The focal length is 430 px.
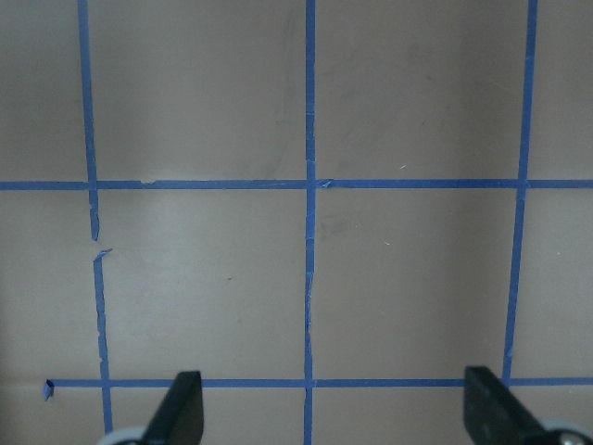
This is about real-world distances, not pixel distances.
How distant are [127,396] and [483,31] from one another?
0.58 meters

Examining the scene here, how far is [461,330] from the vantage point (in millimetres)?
507

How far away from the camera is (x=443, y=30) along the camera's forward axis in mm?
457

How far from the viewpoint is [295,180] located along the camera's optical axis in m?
0.48

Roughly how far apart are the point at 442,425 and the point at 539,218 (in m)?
0.27

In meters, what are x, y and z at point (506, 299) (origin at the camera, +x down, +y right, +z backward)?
(0.089, 0.244, -0.502)

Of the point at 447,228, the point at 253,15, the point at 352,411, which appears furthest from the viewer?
the point at 352,411

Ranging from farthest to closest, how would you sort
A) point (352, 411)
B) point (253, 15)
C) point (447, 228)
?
point (352, 411), point (447, 228), point (253, 15)

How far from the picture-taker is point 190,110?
0.47 metres

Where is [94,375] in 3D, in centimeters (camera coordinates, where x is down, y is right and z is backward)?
(18.1, -24.3, -51.2)

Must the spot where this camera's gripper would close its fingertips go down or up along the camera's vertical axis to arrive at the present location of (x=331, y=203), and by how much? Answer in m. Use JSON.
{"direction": "up", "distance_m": 0.081}

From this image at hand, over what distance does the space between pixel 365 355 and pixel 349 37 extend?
0.36m

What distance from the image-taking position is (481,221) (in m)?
0.49

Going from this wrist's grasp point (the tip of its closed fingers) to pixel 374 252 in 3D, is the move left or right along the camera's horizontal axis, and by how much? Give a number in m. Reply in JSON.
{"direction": "right", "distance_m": 0.076}

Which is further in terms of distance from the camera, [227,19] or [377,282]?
[377,282]

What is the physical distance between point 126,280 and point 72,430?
0.20 meters

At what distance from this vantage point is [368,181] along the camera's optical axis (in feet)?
1.58

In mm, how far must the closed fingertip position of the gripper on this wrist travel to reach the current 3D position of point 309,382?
379

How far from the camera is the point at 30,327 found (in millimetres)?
503

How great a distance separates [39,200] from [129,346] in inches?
7.68

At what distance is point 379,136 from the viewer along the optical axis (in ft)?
1.55

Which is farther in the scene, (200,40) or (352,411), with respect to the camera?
(352,411)

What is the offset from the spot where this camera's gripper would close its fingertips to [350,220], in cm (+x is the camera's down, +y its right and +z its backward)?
(-6.2, 4.8, -32.6)

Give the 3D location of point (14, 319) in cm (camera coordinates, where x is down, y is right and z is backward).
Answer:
(11.2, -33.2, -50.1)

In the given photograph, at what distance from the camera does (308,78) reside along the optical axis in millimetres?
464

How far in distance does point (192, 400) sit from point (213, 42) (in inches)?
16.29

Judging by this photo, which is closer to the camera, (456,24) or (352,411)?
(456,24)
